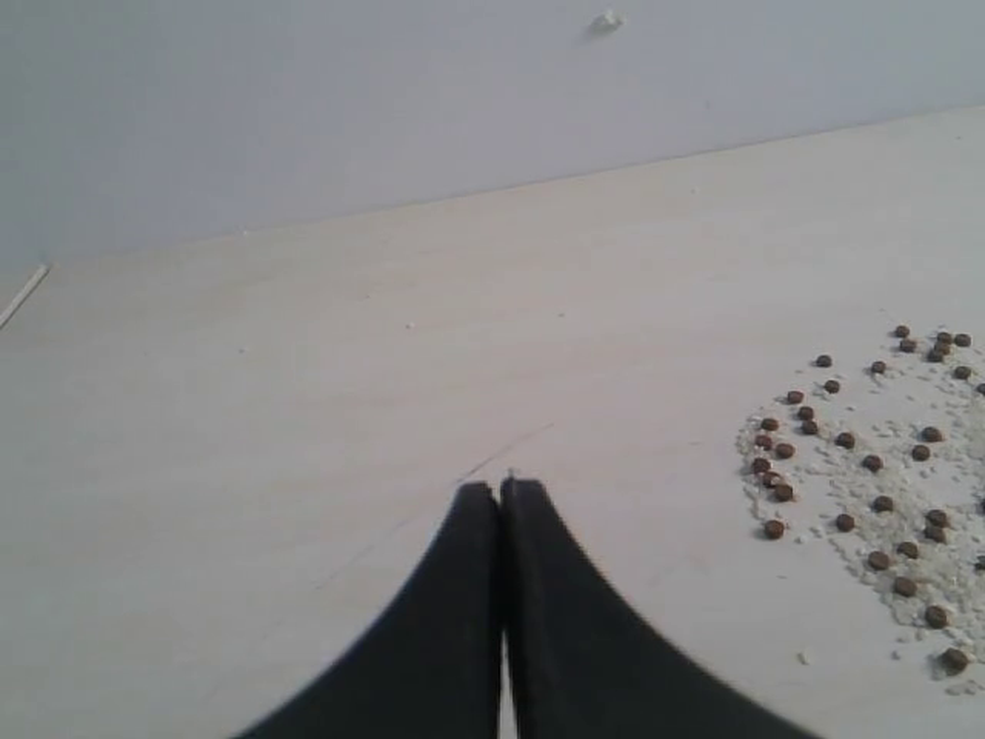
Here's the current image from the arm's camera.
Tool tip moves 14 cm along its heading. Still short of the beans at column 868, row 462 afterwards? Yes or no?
Yes.
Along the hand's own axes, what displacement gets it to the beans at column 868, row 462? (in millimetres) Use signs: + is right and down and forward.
[176, 110, 214]
